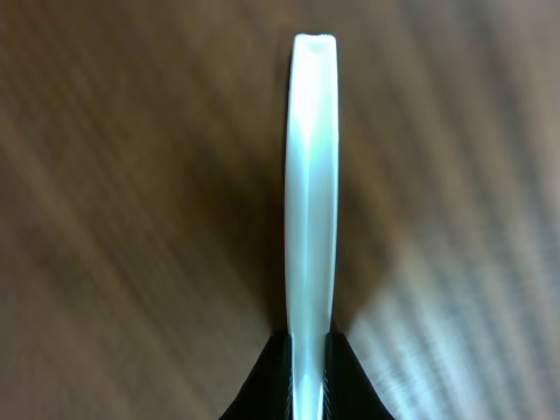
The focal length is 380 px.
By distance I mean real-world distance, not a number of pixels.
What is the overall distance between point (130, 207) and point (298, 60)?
0.053 meters

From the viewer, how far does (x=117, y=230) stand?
0.098 meters

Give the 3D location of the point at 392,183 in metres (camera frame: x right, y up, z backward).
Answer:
(0.023, 0.005, -0.077)

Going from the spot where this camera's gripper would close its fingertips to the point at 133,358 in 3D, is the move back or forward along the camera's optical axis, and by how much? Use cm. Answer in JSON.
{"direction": "forward", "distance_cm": 1.8}

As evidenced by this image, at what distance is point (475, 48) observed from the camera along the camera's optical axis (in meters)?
0.065

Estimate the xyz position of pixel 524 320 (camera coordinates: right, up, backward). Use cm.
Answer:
(5.5, -2.5, -8.1)

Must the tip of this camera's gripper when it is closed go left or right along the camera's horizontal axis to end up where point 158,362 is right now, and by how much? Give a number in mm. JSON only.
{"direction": "left", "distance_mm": 42}

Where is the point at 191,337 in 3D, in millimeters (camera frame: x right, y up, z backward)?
(-24, -35, -105)

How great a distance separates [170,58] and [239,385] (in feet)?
0.281

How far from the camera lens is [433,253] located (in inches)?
3.16

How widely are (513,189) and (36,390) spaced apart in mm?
150

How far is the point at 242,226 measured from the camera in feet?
0.280

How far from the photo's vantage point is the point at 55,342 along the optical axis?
0.118m

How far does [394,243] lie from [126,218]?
0.065 m

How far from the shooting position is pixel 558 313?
0.256 feet

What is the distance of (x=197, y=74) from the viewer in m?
0.079

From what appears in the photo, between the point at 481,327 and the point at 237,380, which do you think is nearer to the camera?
the point at 481,327

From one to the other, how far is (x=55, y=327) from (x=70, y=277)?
2.0cm

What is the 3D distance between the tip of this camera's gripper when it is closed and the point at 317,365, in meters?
0.006

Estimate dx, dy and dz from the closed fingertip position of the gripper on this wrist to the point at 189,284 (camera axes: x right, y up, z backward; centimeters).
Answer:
(-2.9, 1.6, -0.2)

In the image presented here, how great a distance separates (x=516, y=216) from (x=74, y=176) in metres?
0.101

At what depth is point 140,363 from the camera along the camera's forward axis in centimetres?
11.3

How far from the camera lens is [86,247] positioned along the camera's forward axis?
10.2 cm

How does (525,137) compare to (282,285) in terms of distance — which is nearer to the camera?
(525,137)
